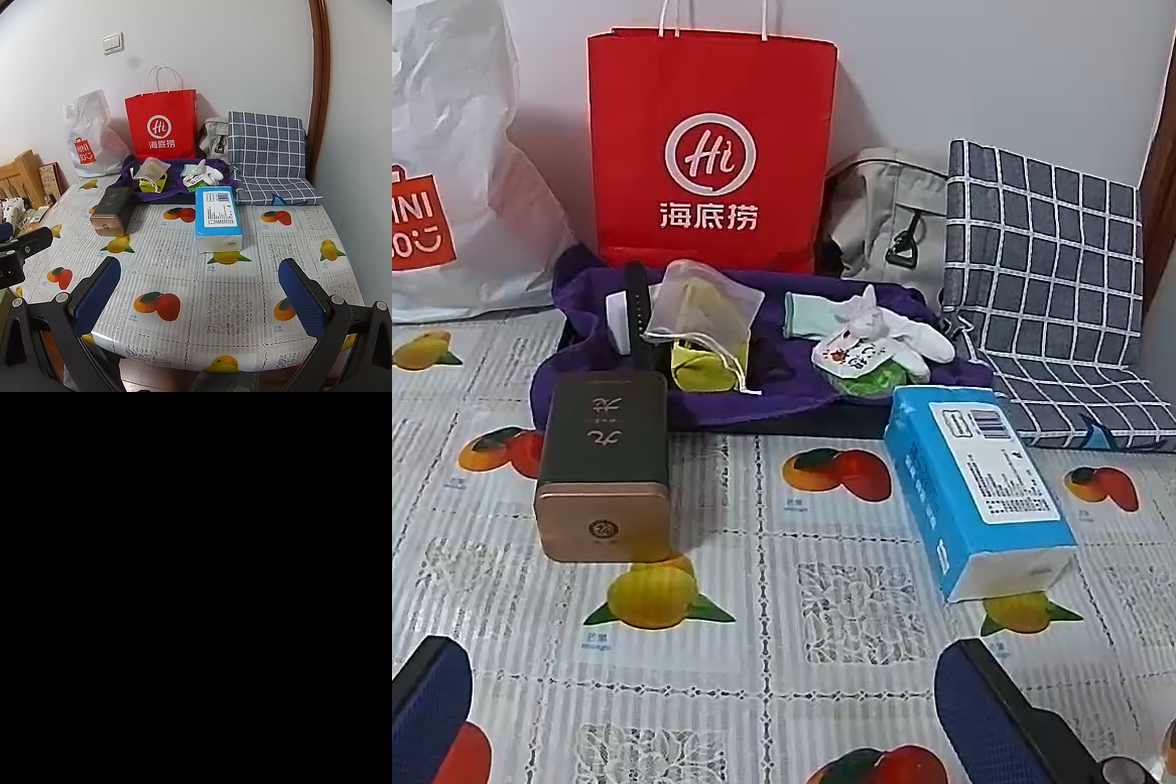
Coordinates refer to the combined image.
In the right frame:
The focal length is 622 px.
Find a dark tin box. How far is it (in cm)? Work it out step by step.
Pixel: (602, 464)
Edges: (541, 469), (667, 464)
Span in pixels = sqrt((667 - 541)^2 + (469 - 464)^2) = 126 px
Actual span: about 7.5 cm
Depth = focal length * actual span / span in pixels = 622 * 7.5 / 126 = 37.0 cm
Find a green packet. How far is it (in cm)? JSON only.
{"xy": [859, 373], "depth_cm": 49.1}
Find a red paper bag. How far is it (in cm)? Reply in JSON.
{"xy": [708, 153], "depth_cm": 52.9}
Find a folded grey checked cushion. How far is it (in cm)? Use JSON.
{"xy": [1047, 289], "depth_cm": 55.0}
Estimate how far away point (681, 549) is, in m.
0.404
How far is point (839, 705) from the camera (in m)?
0.327
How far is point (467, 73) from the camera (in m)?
0.402
